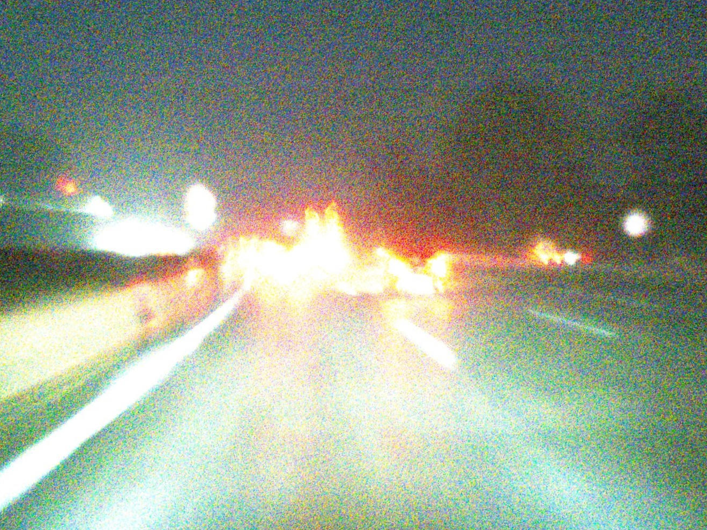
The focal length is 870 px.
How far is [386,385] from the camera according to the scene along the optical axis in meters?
9.94

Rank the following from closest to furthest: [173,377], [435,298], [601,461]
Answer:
[601,461] < [173,377] < [435,298]

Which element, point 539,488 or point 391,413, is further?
point 391,413

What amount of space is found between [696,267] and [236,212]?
60.8 feet

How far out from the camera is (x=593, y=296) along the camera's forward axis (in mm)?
36270

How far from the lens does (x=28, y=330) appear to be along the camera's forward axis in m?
9.95

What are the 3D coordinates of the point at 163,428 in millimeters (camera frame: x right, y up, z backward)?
(-1661, -1356, -7538)

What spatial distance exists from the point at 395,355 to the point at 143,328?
5.92 meters

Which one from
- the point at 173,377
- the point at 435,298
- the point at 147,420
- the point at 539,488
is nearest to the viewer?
the point at 539,488

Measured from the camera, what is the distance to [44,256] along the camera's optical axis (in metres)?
14.8

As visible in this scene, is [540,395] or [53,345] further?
[53,345]

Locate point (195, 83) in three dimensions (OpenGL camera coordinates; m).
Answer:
(-6.54, 7.16, -35.69)

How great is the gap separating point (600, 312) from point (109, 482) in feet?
107

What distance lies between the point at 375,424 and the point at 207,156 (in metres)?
29.8

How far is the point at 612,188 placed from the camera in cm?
3600

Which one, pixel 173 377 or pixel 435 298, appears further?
pixel 435 298

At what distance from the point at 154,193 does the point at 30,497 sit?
3127 centimetres

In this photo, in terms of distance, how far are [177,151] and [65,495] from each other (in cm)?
3150

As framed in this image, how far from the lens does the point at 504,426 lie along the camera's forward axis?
301 inches

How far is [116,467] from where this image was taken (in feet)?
20.5

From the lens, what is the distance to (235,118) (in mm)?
36156

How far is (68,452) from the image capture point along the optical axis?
21.8 ft

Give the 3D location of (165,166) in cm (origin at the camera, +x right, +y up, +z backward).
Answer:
(-780, 390, -3581)
